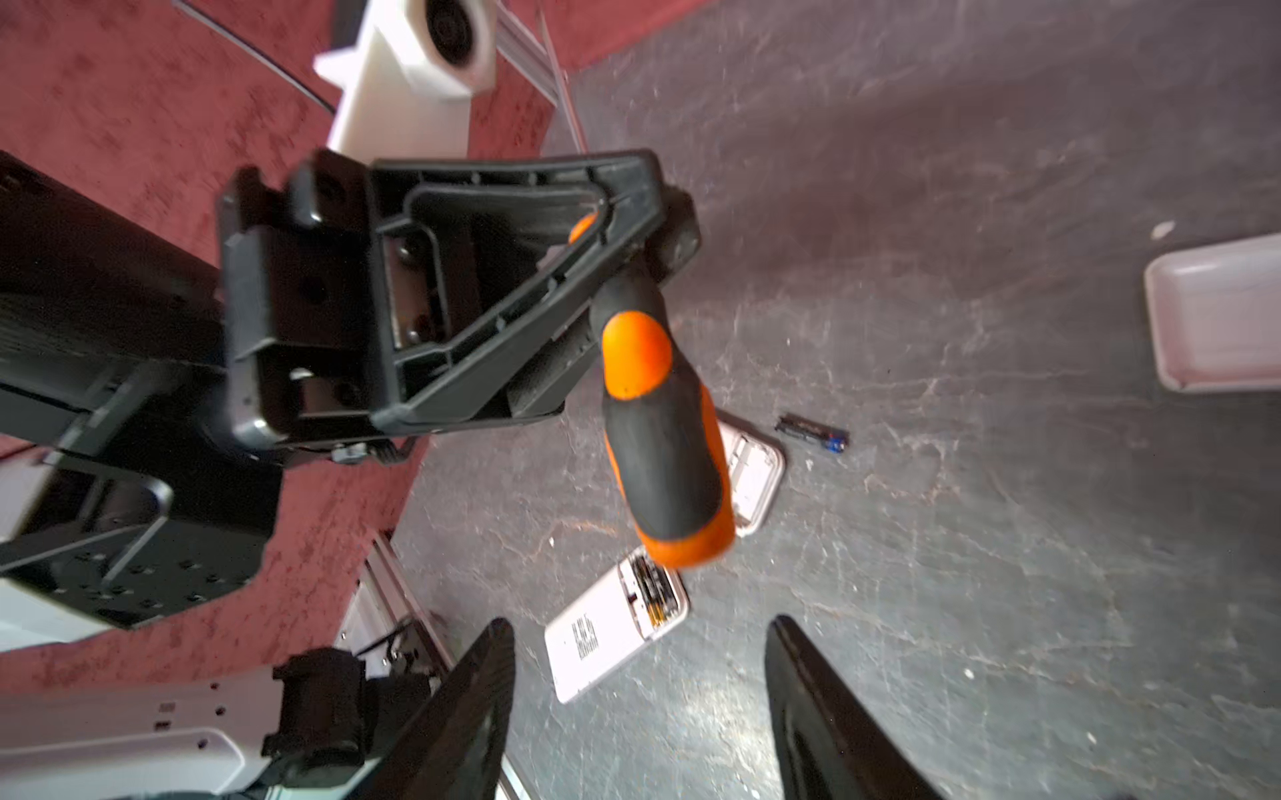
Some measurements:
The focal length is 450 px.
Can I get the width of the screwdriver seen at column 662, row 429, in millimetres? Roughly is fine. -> Approximately 24 mm
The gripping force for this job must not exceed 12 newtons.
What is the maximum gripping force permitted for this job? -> The maximum permitted gripping force is 12 newtons.
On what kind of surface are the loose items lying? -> A dark grey, marbled surface
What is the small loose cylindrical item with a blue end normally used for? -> Powering small electronic devices
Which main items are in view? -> Robot grippers, an orange-and-black handled tool, white devices with open compartments, a battery, a pale tray
